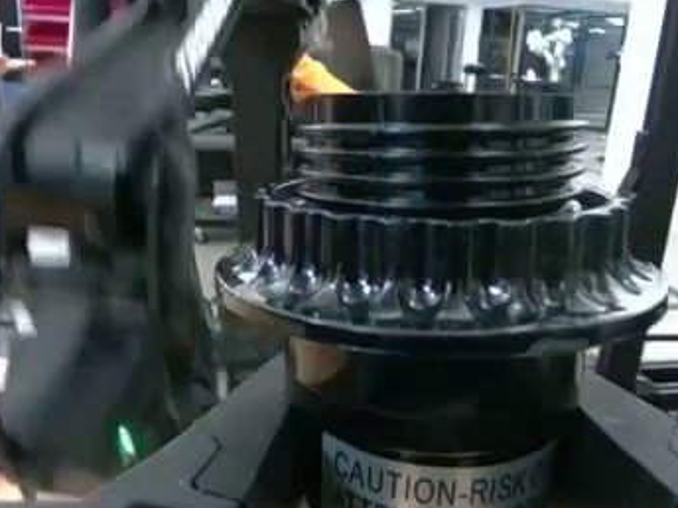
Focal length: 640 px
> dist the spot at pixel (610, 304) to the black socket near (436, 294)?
2.0 centimetres
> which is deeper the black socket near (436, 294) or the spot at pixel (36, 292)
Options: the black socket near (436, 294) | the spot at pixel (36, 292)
the spot at pixel (36, 292)
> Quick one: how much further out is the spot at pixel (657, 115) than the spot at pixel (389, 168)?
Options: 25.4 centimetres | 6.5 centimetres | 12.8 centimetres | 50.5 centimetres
50.5 centimetres
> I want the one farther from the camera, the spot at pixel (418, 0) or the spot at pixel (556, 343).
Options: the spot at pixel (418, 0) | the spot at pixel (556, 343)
the spot at pixel (418, 0)
